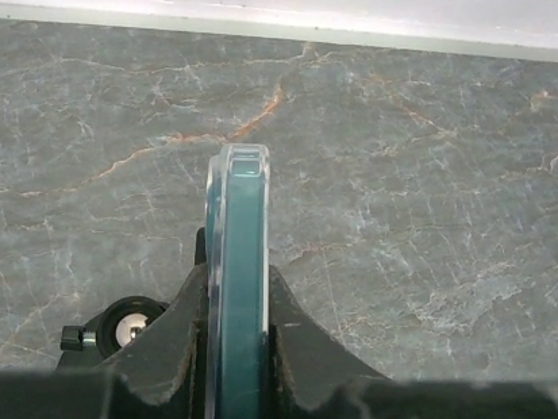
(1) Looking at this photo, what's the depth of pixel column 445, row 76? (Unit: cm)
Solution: 52.4 cm.
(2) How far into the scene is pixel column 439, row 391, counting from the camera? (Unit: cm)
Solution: Approximately 3.5 cm.
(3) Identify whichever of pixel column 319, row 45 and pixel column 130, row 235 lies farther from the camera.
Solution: Farther: pixel column 319, row 45
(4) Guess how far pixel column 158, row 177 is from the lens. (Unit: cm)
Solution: The camera is 40.5 cm from pixel column 158, row 177.
